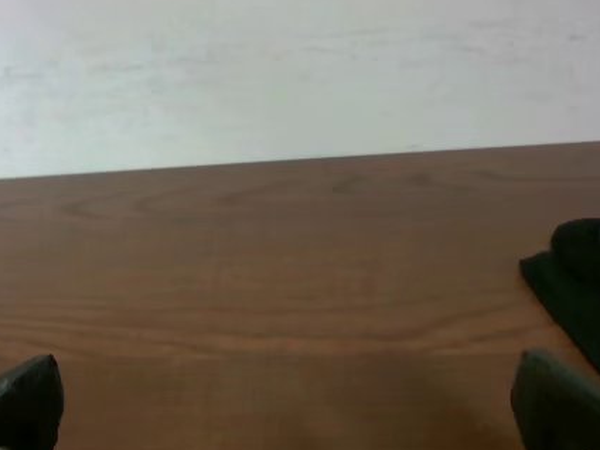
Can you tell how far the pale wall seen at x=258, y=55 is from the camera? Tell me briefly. Maybe 20.9in.
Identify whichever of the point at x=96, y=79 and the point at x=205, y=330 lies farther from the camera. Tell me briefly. The point at x=96, y=79, I'd say.
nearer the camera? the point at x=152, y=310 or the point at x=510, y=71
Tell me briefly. The point at x=152, y=310 is the nearer one.
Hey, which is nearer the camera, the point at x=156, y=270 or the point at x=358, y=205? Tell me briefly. That's the point at x=156, y=270.
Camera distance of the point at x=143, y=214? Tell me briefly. I'd say 20.1in.
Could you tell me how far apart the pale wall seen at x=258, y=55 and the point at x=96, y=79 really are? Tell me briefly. That's roughly 8.1in.
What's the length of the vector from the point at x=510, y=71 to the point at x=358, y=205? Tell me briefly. That's roughly 9.4in.
